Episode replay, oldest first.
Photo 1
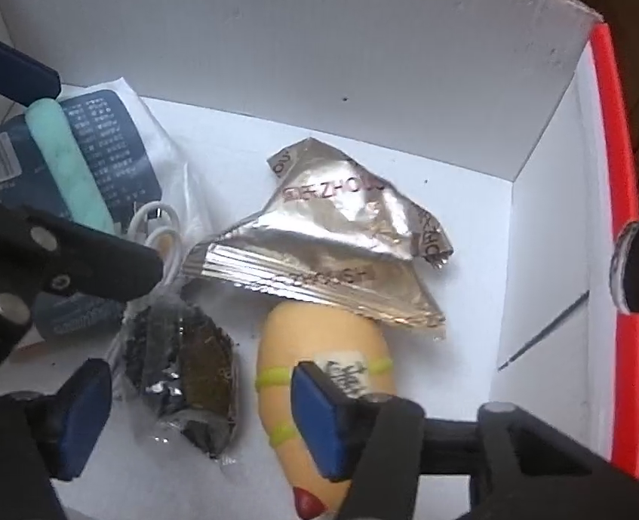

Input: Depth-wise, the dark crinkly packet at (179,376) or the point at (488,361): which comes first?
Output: dark crinkly packet at (179,376)
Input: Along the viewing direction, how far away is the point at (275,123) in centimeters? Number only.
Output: 27.6
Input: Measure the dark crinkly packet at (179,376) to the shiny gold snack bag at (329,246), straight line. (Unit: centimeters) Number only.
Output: 6.8
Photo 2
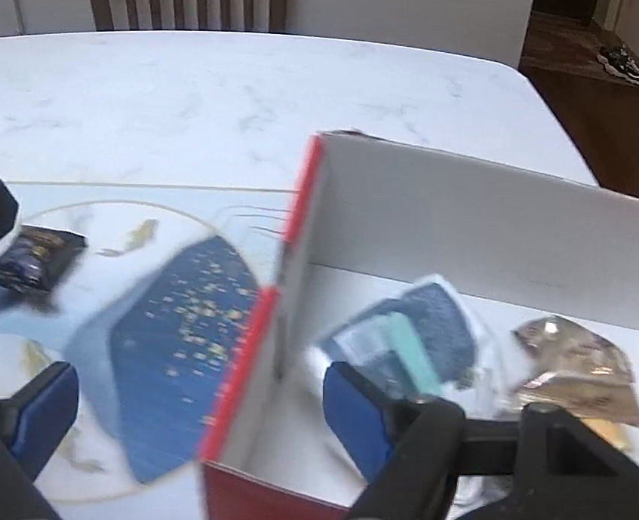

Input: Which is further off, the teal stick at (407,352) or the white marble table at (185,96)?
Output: white marble table
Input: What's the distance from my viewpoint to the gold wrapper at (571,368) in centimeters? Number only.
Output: 29.9
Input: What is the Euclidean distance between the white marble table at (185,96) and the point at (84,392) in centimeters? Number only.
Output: 33.8
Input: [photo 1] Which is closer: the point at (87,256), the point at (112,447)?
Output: point at (87,256)
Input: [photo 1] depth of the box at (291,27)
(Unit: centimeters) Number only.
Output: 22.4
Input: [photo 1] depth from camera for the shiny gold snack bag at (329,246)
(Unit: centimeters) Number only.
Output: 19.6
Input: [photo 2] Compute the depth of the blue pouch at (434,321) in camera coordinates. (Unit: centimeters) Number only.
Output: 31.1
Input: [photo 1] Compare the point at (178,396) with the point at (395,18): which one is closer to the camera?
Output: point at (178,396)
